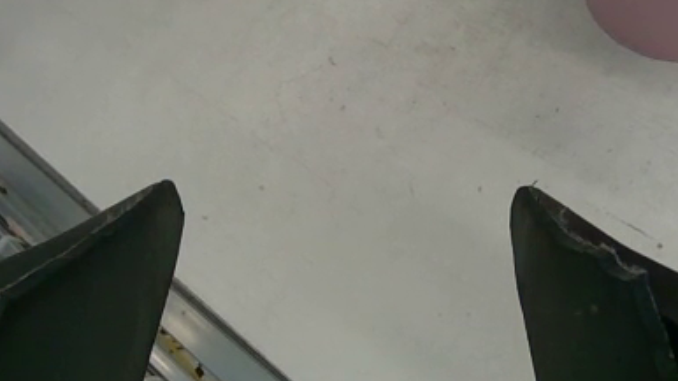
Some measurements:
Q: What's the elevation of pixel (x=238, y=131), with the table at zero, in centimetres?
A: Its height is 0.0 centimeters.
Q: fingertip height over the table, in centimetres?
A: The drop is 20.6 centimeters.
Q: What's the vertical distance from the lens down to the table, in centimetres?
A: It's 34.0 centimeters up.
